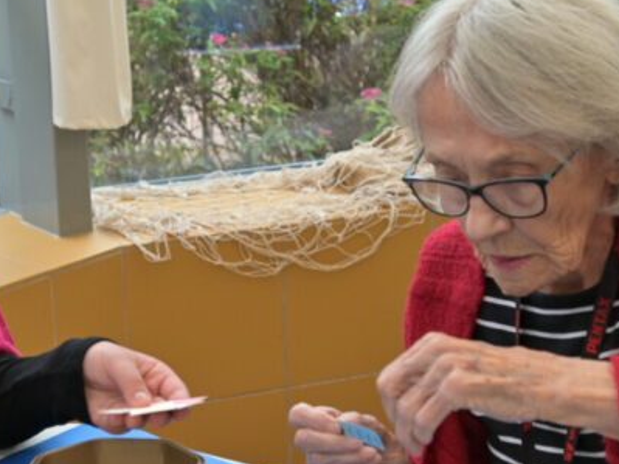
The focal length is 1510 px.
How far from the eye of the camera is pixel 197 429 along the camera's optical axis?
3.34 meters

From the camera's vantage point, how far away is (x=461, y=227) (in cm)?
176

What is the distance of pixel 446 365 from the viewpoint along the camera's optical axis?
137cm

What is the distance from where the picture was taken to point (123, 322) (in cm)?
322

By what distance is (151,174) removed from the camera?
141 inches

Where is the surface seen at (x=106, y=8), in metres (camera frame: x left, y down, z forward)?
(0.42, -0.46, 3.12)

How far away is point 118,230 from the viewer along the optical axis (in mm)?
3290

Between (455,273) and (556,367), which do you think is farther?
(455,273)

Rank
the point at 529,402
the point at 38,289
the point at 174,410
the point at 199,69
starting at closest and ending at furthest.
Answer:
the point at 529,402 < the point at 174,410 < the point at 38,289 < the point at 199,69

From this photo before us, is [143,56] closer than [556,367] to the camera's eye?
No

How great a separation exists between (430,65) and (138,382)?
0.49 meters

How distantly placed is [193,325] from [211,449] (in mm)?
302

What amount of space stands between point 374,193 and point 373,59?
1.50 ft

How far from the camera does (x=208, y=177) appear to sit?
3619 millimetres

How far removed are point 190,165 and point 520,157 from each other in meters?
2.10

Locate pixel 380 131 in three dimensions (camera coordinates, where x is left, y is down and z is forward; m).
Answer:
(-0.18, -0.25, 3.81)

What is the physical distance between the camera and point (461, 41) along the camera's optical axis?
159 cm

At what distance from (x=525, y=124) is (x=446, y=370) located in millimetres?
316

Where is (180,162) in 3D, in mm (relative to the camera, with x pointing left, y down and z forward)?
(309, -167, 3614)

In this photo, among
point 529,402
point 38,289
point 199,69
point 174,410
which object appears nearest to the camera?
point 529,402

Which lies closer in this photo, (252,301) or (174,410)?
(174,410)

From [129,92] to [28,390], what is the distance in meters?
1.55

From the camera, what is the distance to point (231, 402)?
3378mm
